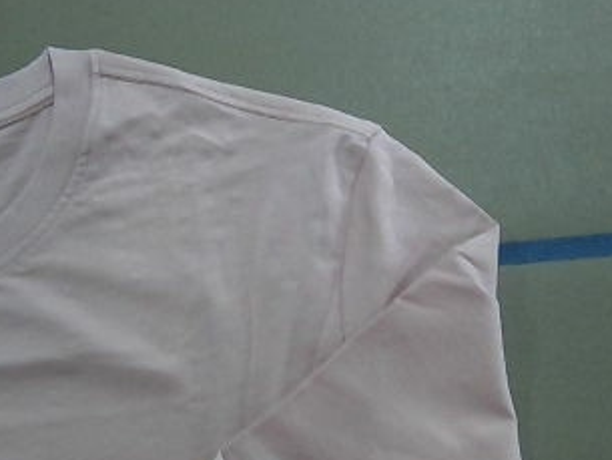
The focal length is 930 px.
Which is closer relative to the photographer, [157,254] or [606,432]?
[606,432]

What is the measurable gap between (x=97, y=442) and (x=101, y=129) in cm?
13.5

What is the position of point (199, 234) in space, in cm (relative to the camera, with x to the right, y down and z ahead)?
(-4.4, 0.2, 38.9)

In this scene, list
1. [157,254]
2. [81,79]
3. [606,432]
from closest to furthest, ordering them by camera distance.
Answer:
[606,432] → [157,254] → [81,79]

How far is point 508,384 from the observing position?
0.362m

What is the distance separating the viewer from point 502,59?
41.2cm

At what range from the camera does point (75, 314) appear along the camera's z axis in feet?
1.244

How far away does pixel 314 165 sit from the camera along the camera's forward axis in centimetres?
39.7

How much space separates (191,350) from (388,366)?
0.079 metres

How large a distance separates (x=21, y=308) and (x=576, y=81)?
10.09 inches

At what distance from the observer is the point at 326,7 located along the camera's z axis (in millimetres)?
426

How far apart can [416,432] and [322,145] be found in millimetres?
127

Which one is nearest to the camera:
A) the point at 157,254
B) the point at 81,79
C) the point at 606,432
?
the point at 606,432

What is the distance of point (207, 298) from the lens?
0.379 m

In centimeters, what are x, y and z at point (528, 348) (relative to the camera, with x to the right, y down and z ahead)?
(8.8, 4.7, 36.7)

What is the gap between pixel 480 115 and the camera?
0.403 m

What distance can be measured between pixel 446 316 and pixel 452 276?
17 millimetres

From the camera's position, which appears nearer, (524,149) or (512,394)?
(512,394)

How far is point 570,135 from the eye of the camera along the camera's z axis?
397 mm

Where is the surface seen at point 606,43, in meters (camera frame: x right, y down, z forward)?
(0.134, -0.083, 0.412)

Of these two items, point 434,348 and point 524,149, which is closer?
point 434,348

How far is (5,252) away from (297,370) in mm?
133

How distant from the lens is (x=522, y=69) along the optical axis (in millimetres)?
410
